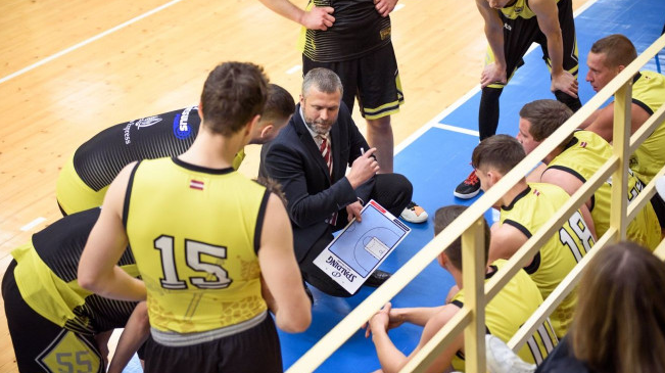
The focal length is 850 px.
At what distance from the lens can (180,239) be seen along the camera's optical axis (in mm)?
2506

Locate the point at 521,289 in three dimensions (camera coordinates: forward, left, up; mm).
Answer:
(3216, -716, -391)

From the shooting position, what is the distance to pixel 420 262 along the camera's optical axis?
2.14 meters

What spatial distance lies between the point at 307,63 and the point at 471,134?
158 centimetres

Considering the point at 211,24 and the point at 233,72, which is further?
the point at 211,24

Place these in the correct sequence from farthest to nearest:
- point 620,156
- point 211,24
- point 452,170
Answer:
point 211,24 → point 452,170 → point 620,156

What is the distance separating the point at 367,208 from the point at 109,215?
221cm

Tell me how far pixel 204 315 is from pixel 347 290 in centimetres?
181

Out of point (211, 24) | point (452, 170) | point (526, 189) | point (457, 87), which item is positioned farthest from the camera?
point (211, 24)

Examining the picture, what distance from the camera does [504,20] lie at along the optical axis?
5485mm

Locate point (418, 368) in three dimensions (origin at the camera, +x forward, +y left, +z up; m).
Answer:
(2.37, -0.24, -0.51)

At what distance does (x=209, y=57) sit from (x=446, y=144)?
2.80 m

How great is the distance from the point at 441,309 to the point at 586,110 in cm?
90

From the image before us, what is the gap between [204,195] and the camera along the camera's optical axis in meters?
2.45

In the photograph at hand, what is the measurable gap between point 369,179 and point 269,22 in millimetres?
4393

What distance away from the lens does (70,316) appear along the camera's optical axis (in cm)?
340

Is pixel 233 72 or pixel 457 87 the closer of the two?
pixel 233 72

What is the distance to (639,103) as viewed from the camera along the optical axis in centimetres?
452

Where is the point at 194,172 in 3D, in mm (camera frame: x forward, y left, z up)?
(2453, 398, 41)

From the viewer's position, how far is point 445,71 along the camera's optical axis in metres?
7.26

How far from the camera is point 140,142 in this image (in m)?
3.97

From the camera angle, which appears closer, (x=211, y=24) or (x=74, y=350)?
(x=74, y=350)

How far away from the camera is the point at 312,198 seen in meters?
4.27
